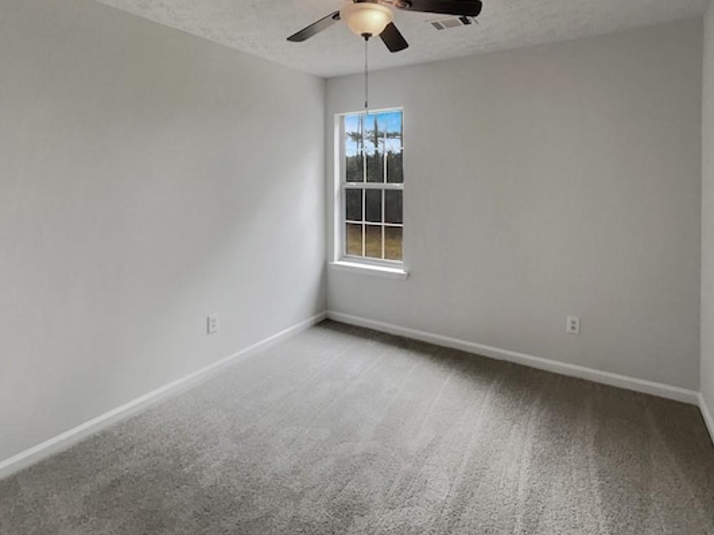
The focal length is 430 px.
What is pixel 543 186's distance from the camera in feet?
10.2

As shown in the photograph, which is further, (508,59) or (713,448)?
(508,59)

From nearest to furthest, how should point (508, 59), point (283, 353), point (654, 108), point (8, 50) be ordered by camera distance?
1. point (8, 50)
2. point (654, 108)
3. point (508, 59)
4. point (283, 353)

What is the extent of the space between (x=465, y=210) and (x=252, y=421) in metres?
2.23

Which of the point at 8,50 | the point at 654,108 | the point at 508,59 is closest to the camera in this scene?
the point at 8,50

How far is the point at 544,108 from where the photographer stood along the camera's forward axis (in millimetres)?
3031

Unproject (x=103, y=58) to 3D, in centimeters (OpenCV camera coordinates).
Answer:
(-143, -118, 249)

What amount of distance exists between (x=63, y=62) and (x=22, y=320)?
4.43 ft

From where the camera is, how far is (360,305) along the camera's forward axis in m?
4.32

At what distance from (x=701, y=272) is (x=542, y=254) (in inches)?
38.3

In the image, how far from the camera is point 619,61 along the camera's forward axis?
8.88 ft

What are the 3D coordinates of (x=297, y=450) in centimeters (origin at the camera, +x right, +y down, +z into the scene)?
(-32, 99, 241)

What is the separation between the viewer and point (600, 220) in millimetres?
2904

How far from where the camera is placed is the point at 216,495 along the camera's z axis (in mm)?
2091

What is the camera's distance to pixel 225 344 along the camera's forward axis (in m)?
3.47

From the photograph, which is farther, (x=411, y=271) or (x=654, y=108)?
(x=411, y=271)

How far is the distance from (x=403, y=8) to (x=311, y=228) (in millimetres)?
2592

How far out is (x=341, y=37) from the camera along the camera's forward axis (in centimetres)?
291

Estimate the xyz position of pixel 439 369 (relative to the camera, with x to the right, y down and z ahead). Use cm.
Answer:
(65, 79, 334)

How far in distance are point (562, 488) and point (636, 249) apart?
1654 mm

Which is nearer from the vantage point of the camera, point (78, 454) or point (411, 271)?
point (78, 454)

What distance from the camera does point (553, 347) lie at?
127 inches

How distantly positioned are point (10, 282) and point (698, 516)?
3348 millimetres
